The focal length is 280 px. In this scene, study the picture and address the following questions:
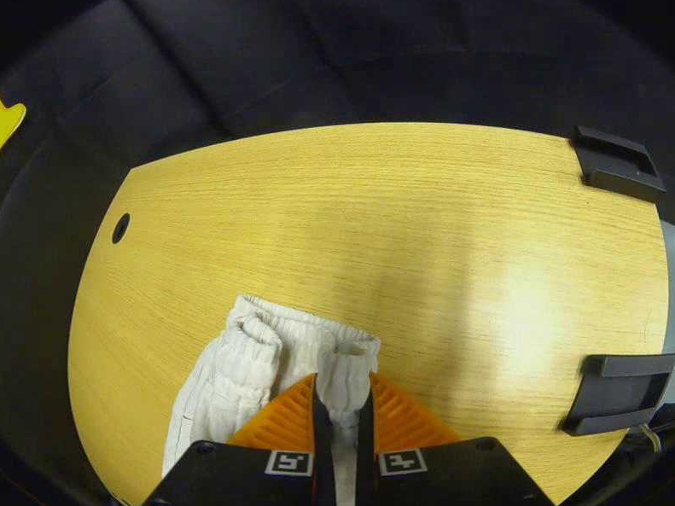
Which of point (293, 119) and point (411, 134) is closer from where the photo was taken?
point (411, 134)

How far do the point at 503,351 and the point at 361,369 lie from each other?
8.5 centimetres

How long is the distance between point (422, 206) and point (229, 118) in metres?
0.556

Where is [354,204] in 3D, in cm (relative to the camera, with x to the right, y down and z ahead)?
(1.3, -4.1, 20.0)

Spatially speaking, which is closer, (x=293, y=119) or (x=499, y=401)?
(x=499, y=401)

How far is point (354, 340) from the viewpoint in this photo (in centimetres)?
15.7

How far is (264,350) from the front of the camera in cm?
12.9

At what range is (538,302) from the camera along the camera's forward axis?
0.129 meters

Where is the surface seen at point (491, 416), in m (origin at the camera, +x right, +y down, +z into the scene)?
(0.089, 0.107, 0.113)

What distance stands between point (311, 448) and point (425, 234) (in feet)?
0.494

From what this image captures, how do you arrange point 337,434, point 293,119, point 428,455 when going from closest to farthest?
point 428,455 < point 337,434 < point 293,119

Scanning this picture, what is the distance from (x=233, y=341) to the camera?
13.2cm

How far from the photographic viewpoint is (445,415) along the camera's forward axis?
0.124 meters

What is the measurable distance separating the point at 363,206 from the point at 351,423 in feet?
0.517

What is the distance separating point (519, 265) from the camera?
14.1cm

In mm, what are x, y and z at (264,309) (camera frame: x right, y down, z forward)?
(-49, 42, 175)

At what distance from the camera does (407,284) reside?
0.541 feet

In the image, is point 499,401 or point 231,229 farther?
point 231,229

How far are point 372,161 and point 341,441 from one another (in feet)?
0.690

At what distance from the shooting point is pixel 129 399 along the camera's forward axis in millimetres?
227

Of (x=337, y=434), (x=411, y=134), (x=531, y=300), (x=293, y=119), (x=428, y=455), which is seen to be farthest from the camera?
(x=293, y=119)

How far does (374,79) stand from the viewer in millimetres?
418

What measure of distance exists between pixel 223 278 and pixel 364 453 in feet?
0.672
